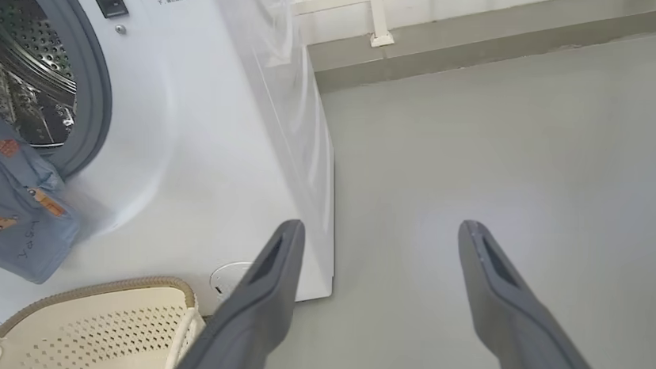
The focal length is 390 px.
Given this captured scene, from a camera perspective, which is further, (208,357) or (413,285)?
(413,285)

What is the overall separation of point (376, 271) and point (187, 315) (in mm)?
281

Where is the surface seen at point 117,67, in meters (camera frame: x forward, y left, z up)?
(0.374, 0.194, 0.109)

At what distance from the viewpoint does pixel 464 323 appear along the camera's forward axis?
0.514 m

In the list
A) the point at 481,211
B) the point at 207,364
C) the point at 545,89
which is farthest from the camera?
the point at 545,89

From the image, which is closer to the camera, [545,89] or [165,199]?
[165,199]

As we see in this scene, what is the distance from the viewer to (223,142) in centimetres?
40.4

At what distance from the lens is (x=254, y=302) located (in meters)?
0.078

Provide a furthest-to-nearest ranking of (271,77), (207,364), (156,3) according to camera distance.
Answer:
(271,77) > (156,3) > (207,364)

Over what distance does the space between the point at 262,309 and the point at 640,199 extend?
2.369 feet

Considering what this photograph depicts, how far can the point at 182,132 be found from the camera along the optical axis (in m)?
0.398

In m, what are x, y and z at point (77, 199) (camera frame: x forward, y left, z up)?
(0.479, 0.290, -0.016)

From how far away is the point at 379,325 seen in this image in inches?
21.44

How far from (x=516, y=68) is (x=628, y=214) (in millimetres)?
577

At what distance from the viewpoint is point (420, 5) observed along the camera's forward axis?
45.95 inches

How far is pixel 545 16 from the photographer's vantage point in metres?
1.067

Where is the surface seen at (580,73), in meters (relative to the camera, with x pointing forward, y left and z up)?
(0.910, -0.633, 0.280)

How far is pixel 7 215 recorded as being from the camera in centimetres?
43.7

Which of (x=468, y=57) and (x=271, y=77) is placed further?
(x=468, y=57)

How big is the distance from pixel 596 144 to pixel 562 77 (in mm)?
302

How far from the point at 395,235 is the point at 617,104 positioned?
0.589m

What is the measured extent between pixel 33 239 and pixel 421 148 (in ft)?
2.155

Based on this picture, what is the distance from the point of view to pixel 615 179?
0.626 metres
